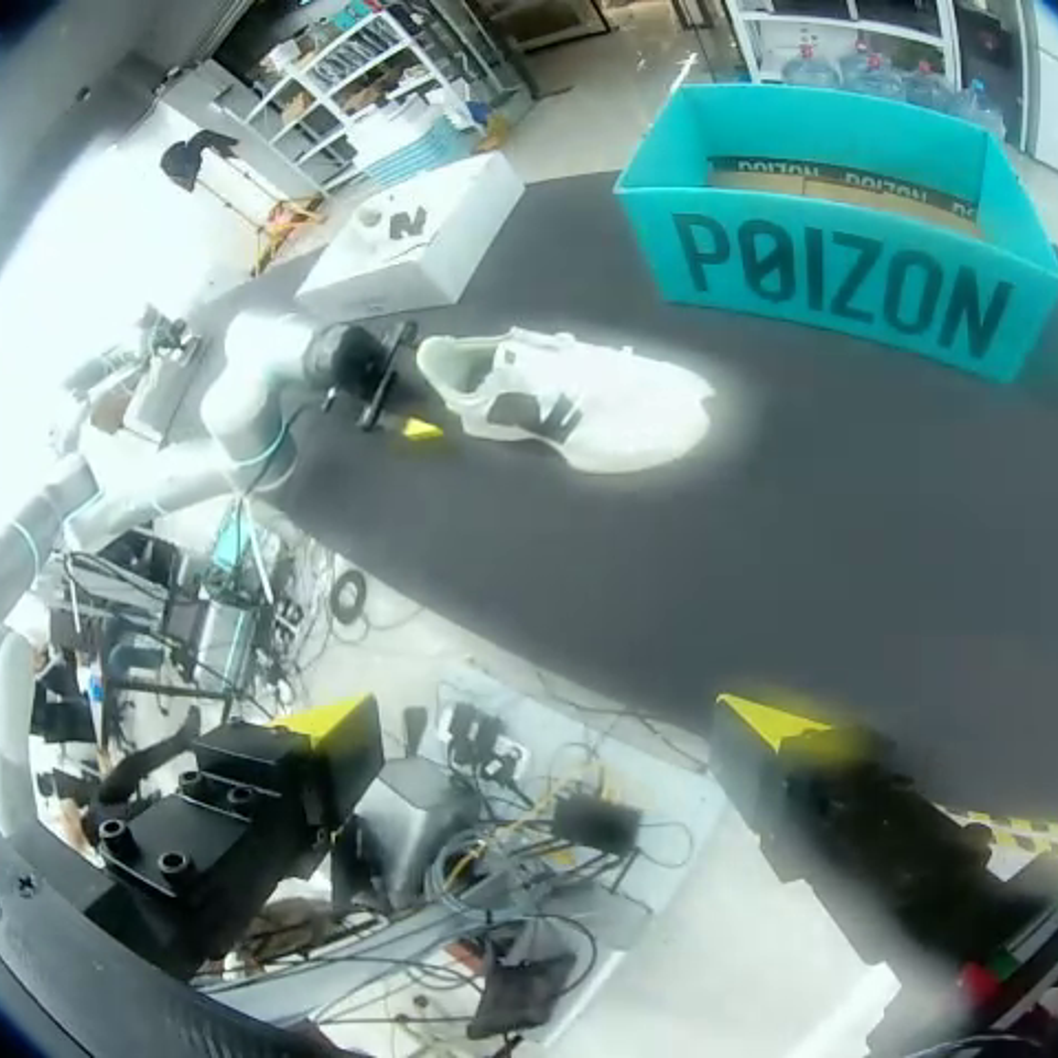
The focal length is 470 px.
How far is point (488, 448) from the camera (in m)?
0.510
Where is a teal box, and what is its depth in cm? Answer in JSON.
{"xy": [902, 281], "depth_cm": 25.9}
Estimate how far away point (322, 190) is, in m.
3.497
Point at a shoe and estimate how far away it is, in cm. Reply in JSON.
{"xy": [622, 413], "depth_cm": 36.5}
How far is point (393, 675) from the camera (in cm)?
143.1
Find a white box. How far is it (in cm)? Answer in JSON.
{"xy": [369, 274], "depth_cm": 58.8}
